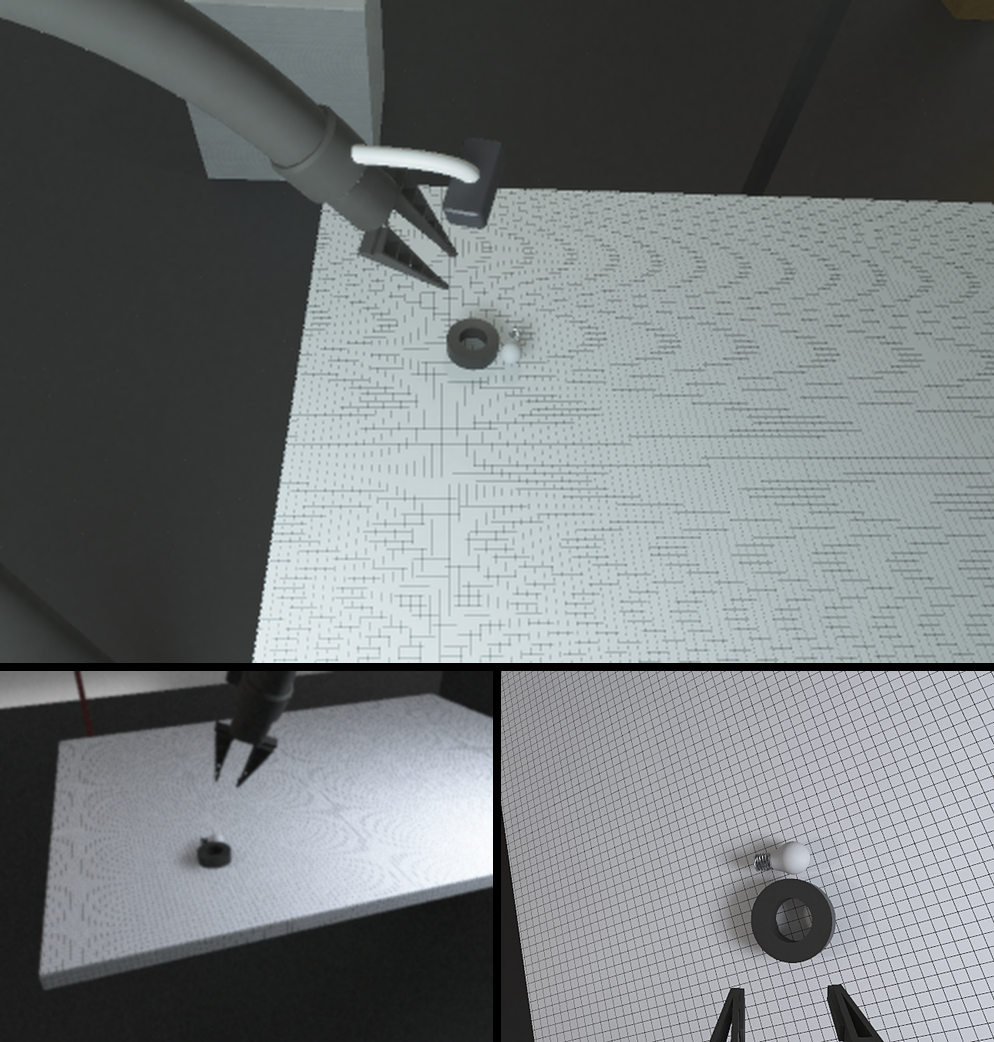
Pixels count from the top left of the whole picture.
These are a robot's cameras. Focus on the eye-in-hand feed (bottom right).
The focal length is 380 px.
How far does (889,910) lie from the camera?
0.27 meters

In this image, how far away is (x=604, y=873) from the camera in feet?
1.19

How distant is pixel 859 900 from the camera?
0.28m

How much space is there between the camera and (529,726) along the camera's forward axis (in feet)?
1.39

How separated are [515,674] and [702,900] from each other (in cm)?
36.1

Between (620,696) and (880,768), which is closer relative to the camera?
(880,768)

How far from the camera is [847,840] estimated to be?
28.7 centimetres

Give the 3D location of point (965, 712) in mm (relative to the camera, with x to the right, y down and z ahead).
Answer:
(154, -102, 269)

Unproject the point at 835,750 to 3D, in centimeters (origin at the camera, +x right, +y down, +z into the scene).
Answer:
(6.9, -8.3, 29.9)

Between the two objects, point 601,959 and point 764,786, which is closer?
point 764,786

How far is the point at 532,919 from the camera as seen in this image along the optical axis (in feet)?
1.27

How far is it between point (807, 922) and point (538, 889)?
10.93 inches

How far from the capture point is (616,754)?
375 mm

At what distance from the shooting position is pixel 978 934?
0.819 feet

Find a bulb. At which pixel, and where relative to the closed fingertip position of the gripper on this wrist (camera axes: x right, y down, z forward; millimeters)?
[784,858], offset (14, -47, 141)

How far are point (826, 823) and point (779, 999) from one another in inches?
5.51

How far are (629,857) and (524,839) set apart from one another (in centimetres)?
13.9
